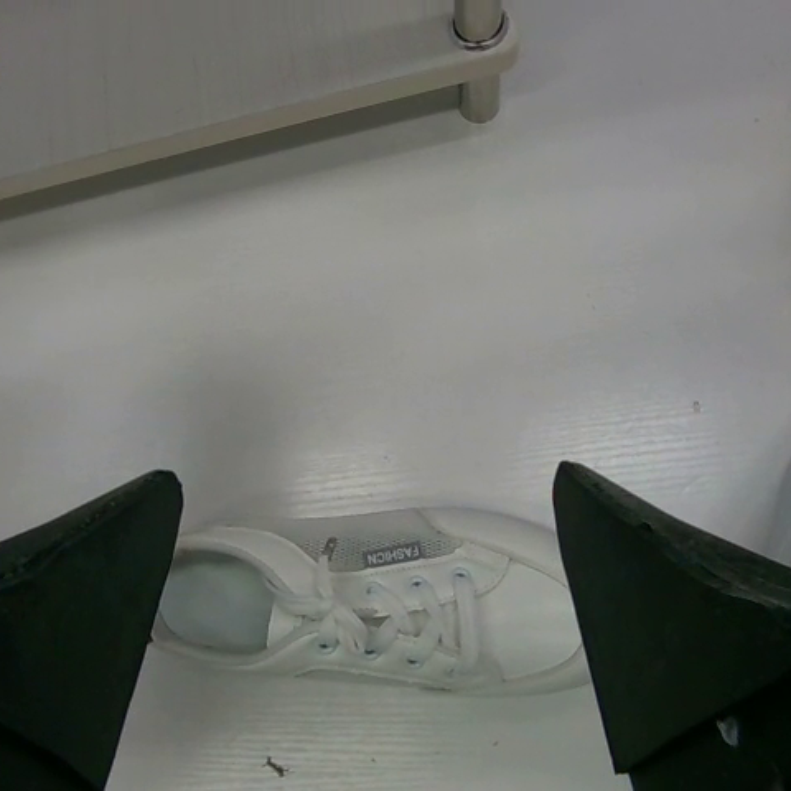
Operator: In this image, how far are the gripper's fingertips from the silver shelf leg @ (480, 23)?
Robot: Around 28.1 centimetres.
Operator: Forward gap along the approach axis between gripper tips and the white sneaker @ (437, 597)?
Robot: Around 3.6 centimetres.
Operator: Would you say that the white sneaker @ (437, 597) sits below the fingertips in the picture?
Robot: Yes.
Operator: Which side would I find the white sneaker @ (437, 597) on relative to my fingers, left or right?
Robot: Right.
